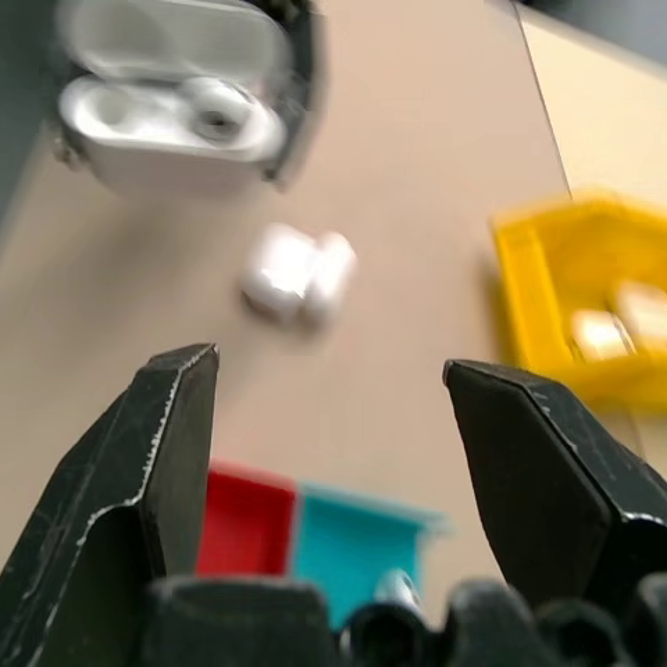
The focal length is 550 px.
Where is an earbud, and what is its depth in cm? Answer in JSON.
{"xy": [220, 107], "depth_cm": 13.6}
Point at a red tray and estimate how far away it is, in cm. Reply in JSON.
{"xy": [248, 517], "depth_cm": 23.3}
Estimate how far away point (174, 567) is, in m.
0.067
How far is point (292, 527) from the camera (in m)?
0.230
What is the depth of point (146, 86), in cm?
13.7
